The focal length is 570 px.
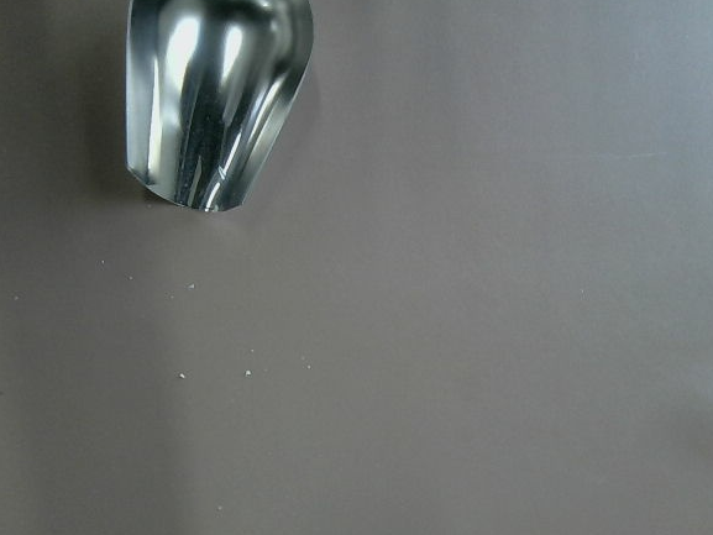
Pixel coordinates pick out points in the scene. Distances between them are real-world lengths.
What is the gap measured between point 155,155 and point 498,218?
21.0cm

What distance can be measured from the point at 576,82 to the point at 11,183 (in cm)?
34.9

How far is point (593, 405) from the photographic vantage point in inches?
14.97

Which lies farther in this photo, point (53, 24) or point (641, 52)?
point (641, 52)

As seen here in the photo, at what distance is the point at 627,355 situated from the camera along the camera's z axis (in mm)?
380

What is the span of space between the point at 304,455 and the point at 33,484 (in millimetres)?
164

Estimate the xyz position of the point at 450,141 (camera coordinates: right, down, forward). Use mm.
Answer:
(59, -79, 358)

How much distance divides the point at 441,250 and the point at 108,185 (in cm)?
20.6

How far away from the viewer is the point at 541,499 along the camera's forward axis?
1.250 feet

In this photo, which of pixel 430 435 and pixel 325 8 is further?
pixel 430 435

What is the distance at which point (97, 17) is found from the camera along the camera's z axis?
330mm

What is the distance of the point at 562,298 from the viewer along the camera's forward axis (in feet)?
1.223

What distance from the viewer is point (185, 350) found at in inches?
13.72

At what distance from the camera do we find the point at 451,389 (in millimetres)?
369

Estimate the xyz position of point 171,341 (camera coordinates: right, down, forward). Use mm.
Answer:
(-113, 45, 347)

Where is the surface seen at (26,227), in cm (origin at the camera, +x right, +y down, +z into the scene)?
(-19.3, -2.3, 33.3)

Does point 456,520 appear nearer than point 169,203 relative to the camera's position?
No

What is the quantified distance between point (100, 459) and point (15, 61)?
24.0 centimetres

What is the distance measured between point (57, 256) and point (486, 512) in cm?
31.4

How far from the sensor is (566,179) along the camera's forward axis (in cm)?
36.7

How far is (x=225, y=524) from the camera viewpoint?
35.9cm
